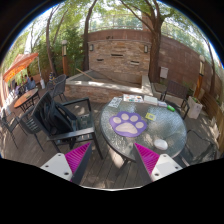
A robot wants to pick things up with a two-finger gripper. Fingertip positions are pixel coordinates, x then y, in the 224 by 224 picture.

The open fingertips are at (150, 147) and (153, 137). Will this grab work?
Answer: No

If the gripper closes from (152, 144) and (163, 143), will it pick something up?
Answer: No

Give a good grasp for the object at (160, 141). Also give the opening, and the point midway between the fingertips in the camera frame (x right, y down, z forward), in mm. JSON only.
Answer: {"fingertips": [[157, 149], [159, 138]], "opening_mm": 89, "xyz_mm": [291, 204, 468]}

